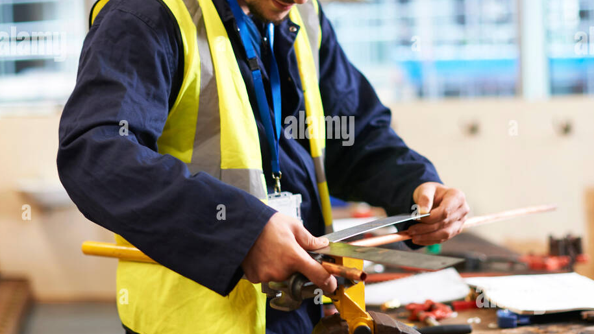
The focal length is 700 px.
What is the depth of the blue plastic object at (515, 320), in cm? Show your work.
Opposite edges: (496, 318), (530, 318)
Physical size ≈ 7.7 cm
Size in pixels = 530 − 496 = 34 px
Distance from the camera = focal length × physical size / size in pixels = 700 × 7.7 / 34 = 158.5 cm
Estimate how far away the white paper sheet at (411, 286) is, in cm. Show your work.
Opposite edges: (365, 300), (466, 283)
Physical size ≈ 28.6 cm
Size in pixels = √((466 − 365)² + (300 − 283)²) = 102 px
Distance from the camera = focal length × physical size / size in pixels = 700 × 28.6 / 102 = 196.3 cm
